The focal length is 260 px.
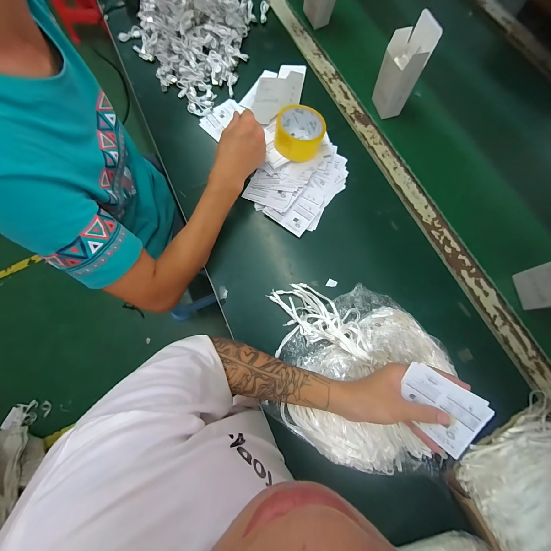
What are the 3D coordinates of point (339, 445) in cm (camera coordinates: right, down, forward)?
(9.2, 24.3, 36.8)

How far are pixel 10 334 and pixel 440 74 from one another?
1.92 metres

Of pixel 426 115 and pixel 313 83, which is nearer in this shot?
pixel 313 83

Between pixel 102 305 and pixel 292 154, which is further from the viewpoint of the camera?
pixel 102 305

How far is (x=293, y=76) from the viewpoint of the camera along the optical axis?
0.58 meters

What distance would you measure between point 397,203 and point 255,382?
0.43 meters

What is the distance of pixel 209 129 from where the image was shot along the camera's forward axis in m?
0.57

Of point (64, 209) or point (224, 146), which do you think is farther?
point (224, 146)

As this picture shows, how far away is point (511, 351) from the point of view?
413 millimetres

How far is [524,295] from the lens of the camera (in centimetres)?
42.6

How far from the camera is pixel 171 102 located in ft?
1.92

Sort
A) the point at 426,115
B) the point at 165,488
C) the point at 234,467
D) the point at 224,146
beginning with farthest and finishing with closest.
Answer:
1. the point at 426,115
2. the point at 224,146
3. the point at 234,467
4. the point at 165,488

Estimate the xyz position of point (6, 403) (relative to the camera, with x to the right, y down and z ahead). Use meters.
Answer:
(-1.148, 0.545, 1.093)

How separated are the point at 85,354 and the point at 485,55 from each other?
1.74 metres

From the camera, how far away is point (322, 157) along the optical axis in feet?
1.68

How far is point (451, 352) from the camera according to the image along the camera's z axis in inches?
16.94

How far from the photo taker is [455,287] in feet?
1.48

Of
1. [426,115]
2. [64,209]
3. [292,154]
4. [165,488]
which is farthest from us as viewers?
[426,115]

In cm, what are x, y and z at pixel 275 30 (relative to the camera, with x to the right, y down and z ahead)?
(-0.1, -59.9, 62.6)

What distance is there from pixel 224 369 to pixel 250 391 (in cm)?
5.3

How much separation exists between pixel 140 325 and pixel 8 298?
654 mm

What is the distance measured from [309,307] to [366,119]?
1.402 feet

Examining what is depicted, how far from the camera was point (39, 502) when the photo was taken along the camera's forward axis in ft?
0.47
